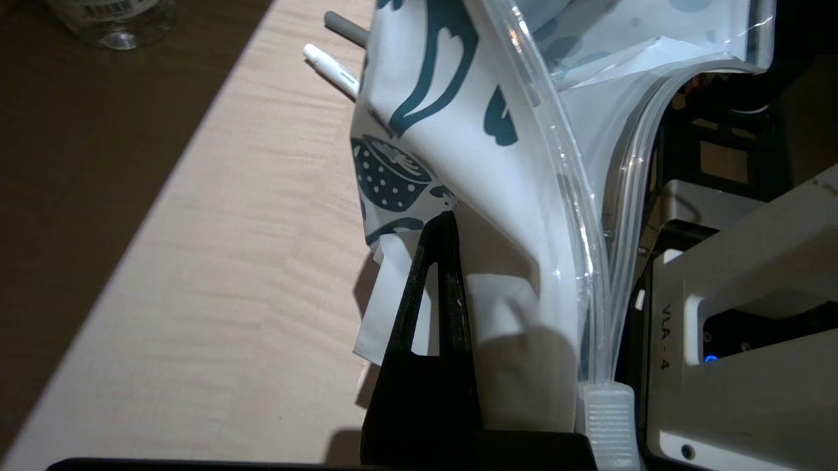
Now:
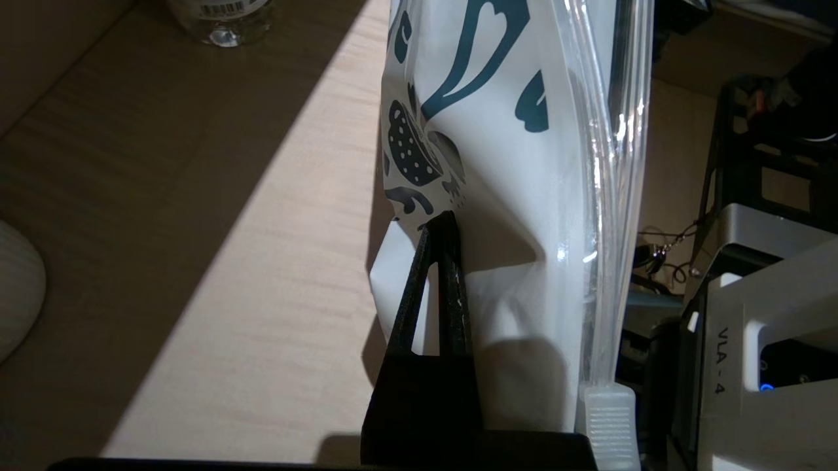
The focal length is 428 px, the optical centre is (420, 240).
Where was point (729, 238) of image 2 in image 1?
[671, 214]
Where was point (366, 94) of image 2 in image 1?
[277, 93]
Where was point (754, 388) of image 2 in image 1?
[695, 362]
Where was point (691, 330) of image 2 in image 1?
[639, 308]
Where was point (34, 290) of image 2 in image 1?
out of view
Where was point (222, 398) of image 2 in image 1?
[121, 425]
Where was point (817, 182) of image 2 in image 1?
[752, 153]
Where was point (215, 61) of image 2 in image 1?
[111, 65]
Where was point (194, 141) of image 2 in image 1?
[88, 153]
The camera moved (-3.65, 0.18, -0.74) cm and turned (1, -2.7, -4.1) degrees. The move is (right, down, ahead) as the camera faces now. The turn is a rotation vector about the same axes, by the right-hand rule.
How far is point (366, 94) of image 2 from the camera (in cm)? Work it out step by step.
Match in image 1: (277, 93)
Lens distortion: small
Without the rotation = (277, 93) rotated by (-1, 2.7, 4.1) degrees = (310, 94)
Shift in x = 310 - 366 = -56 px
Pixels from centre = 310 - 420 = -110 px
Depth = (focal length * move right - pixels from centre * move ahead) / shift = (428 * (-3.65) - (-110) * (-0.74)) / (-56) = (-1562.2 - 81.4) / (-56) = -1643.6 / (-56) = 29.3 cm
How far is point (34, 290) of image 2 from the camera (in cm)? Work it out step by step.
Match in image 1: out of view, so can't triangulate
Estimated depth: about 20.2 cm
